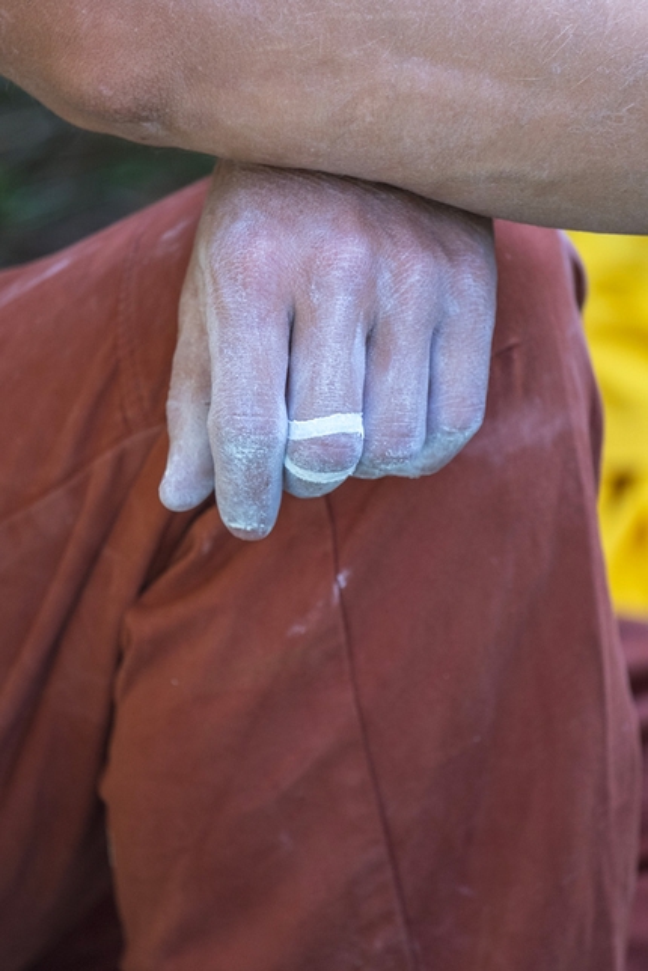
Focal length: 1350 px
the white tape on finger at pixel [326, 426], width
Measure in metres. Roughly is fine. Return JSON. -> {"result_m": 0.02}
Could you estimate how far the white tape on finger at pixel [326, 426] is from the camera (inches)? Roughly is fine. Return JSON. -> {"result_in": 15}
